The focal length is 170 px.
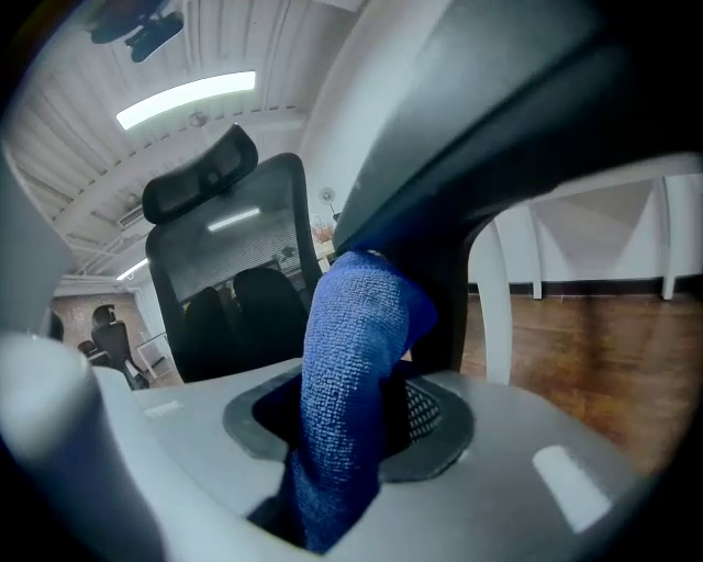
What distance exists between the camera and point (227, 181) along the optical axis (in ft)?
1.07

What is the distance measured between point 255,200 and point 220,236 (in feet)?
0.39

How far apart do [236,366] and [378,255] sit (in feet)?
1.31

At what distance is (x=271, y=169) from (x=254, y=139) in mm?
2926

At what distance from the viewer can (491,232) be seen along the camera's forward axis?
0.23 meters

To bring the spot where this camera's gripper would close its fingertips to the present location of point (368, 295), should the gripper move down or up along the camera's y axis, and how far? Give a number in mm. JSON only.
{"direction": "up", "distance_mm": 44}

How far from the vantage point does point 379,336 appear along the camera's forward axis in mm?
69

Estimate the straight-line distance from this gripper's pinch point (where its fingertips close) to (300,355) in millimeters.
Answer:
267

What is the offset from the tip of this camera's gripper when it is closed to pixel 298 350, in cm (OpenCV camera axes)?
(-9.8, 10.4, 22.1)

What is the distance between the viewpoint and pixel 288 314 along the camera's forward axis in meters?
0.33

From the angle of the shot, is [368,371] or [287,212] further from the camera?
[287,212]

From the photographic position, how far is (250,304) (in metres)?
0.32

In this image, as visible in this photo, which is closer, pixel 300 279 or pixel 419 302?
pixel 419 302

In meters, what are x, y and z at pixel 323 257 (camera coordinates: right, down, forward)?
(-0.169, -0.137, 1.140)

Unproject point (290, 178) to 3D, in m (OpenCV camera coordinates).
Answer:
(-0.140, -0.242, 0.359)

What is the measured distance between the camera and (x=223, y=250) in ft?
1.06

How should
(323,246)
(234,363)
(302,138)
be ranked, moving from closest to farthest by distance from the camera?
(234,363) → (323,246) → (302,138)

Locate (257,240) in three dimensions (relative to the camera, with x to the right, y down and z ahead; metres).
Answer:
(-0.198, -0.079, 0.334)

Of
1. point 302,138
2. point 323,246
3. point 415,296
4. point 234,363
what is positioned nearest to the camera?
point 415,296

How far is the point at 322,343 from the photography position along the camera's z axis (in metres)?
0.07

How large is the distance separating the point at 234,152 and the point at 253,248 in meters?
0.25

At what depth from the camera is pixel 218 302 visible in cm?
30.9

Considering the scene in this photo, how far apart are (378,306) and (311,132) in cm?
296.8

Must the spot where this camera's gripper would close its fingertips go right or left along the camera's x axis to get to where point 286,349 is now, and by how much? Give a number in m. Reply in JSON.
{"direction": "left", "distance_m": 0.124}

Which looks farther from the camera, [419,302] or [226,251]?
[226,251]

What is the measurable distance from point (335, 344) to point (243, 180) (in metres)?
0.47

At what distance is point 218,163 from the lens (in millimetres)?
300
